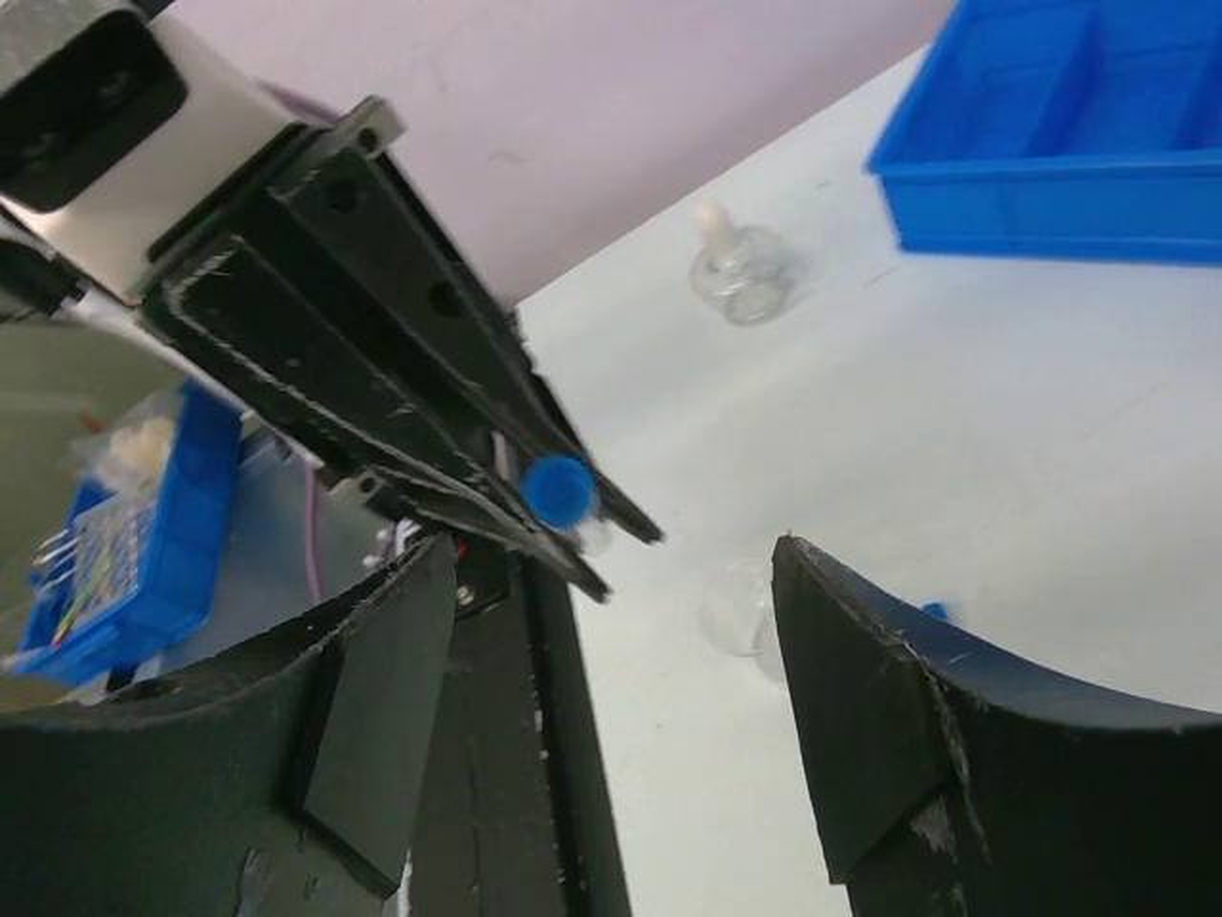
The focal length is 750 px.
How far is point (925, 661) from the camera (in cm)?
8.2
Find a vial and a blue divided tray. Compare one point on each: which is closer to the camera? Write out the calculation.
Vial: at (739, 276), depth ≈ 59.2 cm
Blue divided tray: at (1054, 132), depth ≈ 53.2 cm
Depths: 53.2 < 59.2
Answer: blue divided tray
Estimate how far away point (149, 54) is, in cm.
15.2
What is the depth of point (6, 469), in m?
1.16
